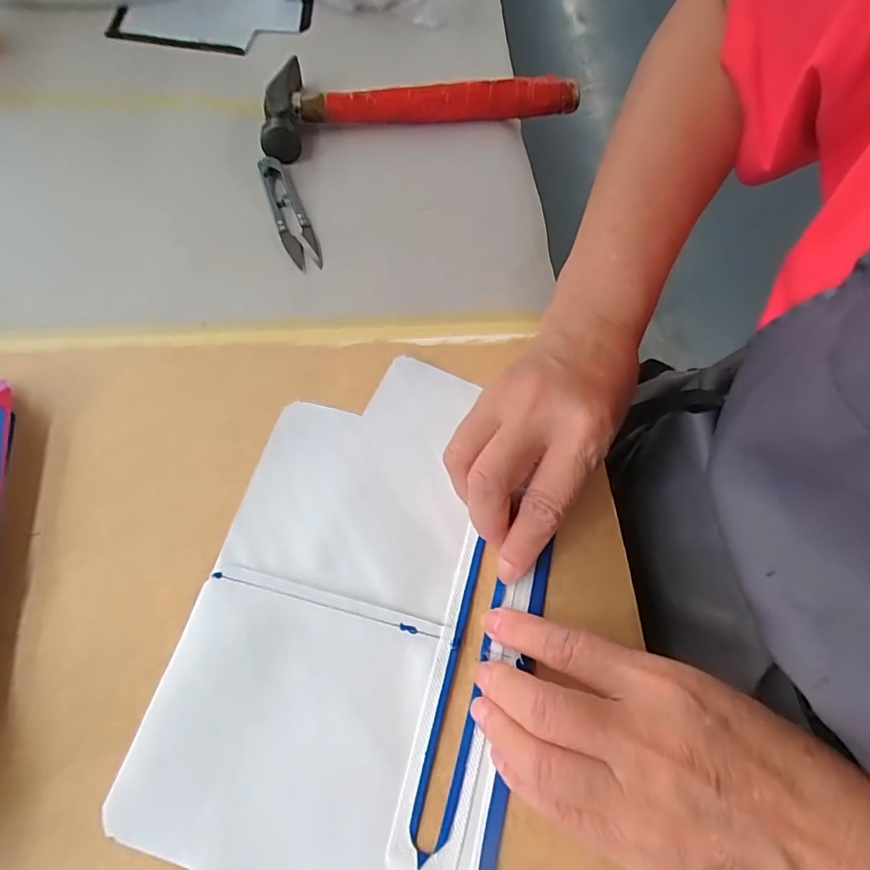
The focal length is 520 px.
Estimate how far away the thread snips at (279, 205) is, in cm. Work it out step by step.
Edge pixels: (261, 159), (306, 270)
Physical size ≈ 8.4 cm
Size in pixels = √((306 − 261)² + (270 − 159)²) = 120 px
Distance from the camera = focal length × physical size / size in pixels = 520 × 8.4 / 120 = 36.4 cm
